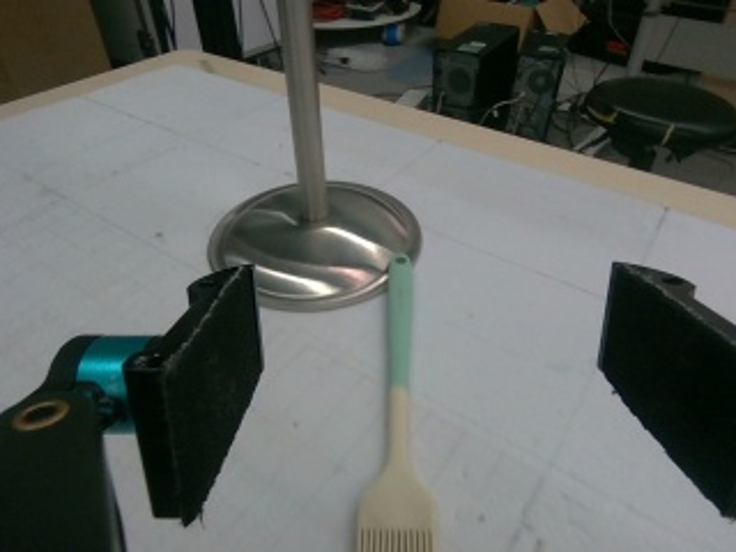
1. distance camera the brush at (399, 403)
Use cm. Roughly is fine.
25
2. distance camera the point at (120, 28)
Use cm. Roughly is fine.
209
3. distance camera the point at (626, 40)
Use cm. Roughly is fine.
230
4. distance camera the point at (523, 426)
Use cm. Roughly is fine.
24
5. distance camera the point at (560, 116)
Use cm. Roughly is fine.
205
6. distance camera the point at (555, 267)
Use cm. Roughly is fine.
33
